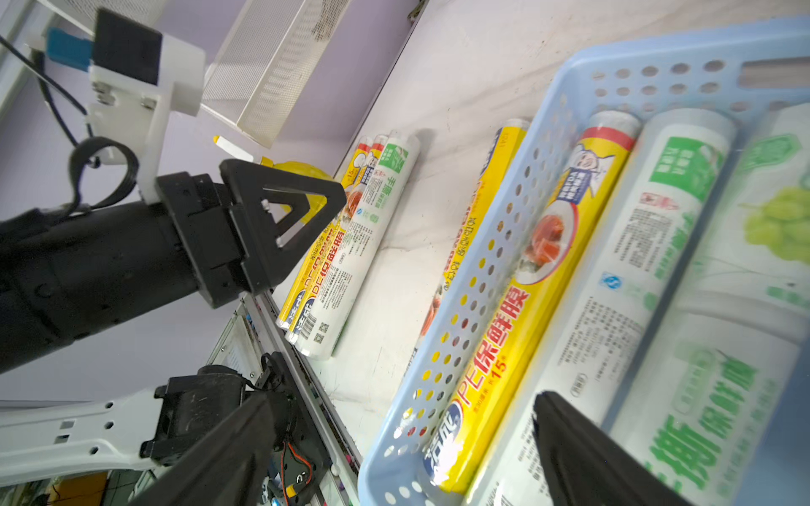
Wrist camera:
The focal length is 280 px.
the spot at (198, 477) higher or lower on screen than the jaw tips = lower
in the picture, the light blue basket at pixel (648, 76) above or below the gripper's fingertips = above
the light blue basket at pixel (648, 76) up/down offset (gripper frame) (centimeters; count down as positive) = -10
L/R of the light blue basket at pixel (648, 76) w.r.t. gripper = right
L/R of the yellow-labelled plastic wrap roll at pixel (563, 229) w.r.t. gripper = right
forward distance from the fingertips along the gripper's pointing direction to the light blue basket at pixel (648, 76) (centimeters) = 16
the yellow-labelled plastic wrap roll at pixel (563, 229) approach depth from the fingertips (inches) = 5
